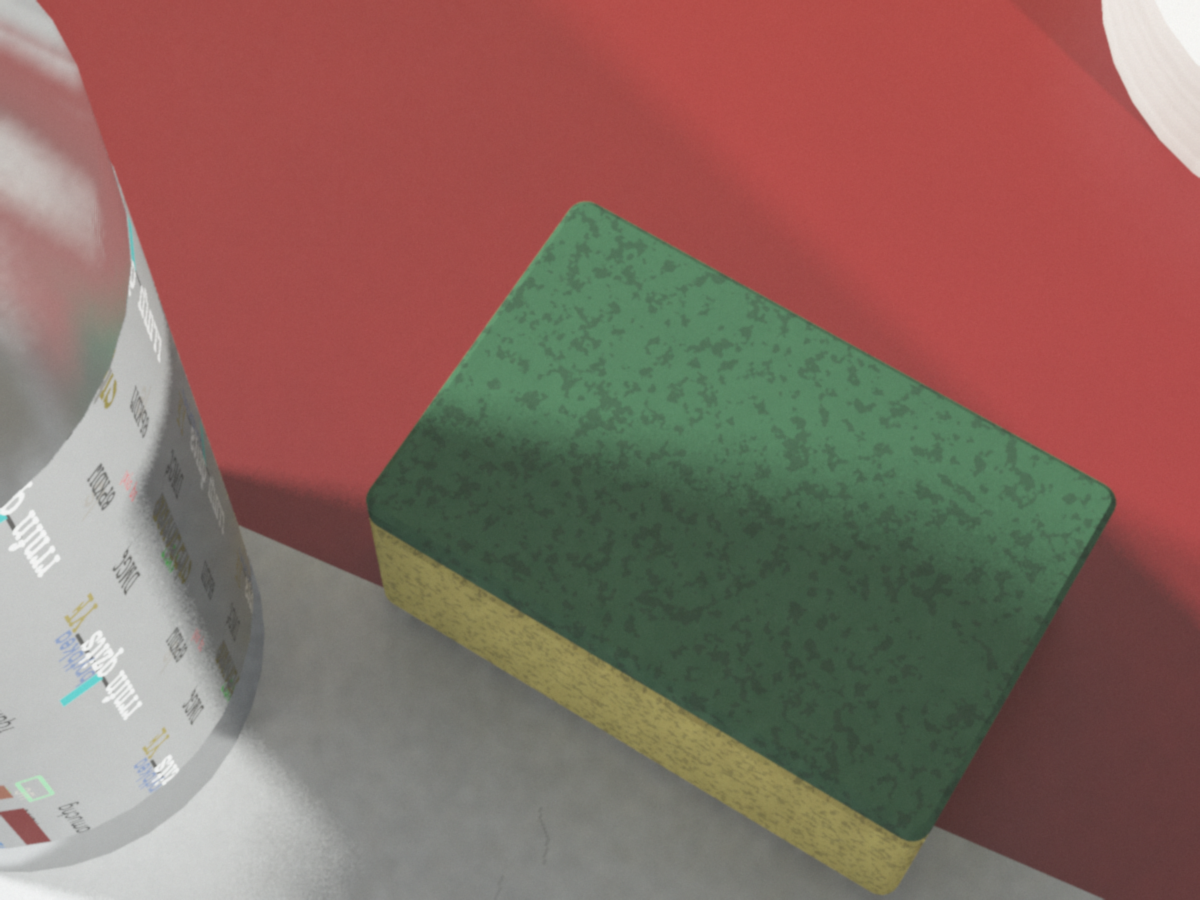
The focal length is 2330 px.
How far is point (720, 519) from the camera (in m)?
0.32
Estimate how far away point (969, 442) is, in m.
0.33
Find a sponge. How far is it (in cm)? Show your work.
Pixel: (732, 541)
Opposite edges: (453, 372), (1006, 698)
Apparent size = √((1006 − 453)² + (698 − 372)²) = 642 px
Physical size ≈ 9.0 cm
Distance from the camera = focal length × physical size ÷ apparent size = 2330 × 9.0 ÷ 642 = 32.7 cm
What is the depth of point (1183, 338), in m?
0.38
